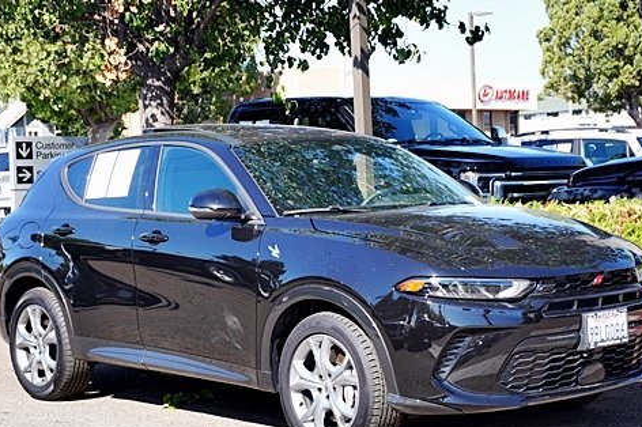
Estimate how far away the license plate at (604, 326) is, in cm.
608.6
